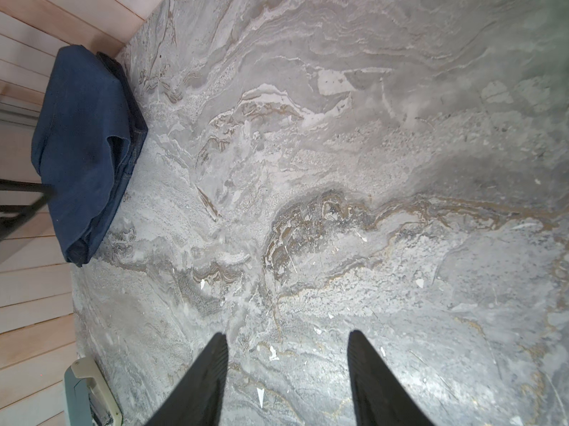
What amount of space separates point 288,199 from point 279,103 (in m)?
0.089

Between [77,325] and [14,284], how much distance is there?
0.151 m

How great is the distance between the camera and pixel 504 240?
144 mm

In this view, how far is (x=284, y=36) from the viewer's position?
9.01 inches

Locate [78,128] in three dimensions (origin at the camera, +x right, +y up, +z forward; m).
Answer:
(-0.332, 0.128, 0.390)

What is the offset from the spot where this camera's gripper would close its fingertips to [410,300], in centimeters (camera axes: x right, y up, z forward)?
(9.1, -1.0, 7.8)

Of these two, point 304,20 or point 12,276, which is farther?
point 12,276

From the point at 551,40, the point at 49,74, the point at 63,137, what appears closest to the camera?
the point at 551,40

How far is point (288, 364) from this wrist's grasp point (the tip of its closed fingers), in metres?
0.166

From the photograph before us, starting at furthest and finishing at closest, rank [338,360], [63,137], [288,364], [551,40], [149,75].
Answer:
[63,137], [149,75], [288,364], [338,360], [551,40]

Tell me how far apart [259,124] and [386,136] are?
129mm

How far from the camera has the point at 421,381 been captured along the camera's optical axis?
0.171 m

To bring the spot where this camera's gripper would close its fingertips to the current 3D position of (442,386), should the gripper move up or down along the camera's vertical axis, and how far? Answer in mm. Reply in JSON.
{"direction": "down", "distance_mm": 62}

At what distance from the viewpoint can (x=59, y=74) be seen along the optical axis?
39.2cm

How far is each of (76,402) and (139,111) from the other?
1.667ft

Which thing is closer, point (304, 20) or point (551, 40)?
point (551, 40)

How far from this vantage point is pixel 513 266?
14.2cm

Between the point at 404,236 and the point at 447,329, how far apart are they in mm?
64

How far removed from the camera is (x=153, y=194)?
367 millimetres

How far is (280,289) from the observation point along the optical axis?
23.9 cm

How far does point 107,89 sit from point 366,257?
0.403 m

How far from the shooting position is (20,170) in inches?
21.29

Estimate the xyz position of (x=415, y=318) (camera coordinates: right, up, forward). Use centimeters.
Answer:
(9.5, -7.2, 17.2)

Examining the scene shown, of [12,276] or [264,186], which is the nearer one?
[264,186]

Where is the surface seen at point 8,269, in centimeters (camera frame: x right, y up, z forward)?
(-60.0, -11.5, 52.9)

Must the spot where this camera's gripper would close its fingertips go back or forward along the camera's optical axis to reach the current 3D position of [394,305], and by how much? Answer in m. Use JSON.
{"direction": "forward", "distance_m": 0.084}

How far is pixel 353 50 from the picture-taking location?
192mm
